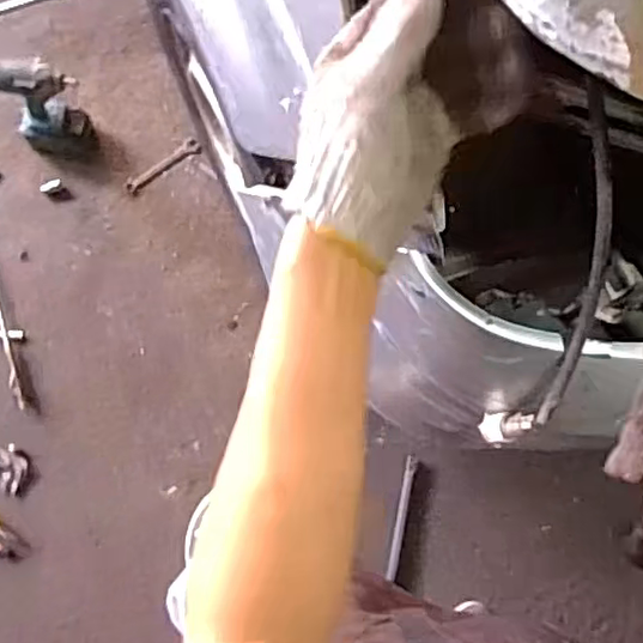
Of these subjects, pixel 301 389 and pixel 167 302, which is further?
pixel 167 302

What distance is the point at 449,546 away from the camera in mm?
1458

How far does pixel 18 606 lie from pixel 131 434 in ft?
1.331

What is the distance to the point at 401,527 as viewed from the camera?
1453 mm

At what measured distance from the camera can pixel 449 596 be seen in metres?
1.446

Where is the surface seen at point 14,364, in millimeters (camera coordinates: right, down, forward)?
(-634, 89, 1506)

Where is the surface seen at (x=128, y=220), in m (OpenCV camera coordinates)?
(-0.419, -0.218, 1.593)

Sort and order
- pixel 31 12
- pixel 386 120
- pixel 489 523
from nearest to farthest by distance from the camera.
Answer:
pixel 386 120 < pixel 489 523 < pixel 31 12

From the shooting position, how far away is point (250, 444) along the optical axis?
362 millimetres

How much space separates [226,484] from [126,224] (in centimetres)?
131.3

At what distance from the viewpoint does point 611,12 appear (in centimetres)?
29.8

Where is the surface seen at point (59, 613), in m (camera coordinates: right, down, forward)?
(-0.532, 0.593, 1.469)

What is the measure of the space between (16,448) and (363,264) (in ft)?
4.299

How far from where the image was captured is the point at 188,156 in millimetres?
1623

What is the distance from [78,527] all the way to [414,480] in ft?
2.275

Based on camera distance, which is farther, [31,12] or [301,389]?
[31,12]

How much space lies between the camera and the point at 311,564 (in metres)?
0.361

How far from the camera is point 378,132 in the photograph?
333 millimetres

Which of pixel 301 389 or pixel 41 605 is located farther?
pixel 41 605

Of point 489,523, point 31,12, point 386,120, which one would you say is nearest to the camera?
point 386,120

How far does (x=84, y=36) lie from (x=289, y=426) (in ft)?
5.429

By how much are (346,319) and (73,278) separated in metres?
1.334

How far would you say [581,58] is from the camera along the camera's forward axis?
0.314 metres
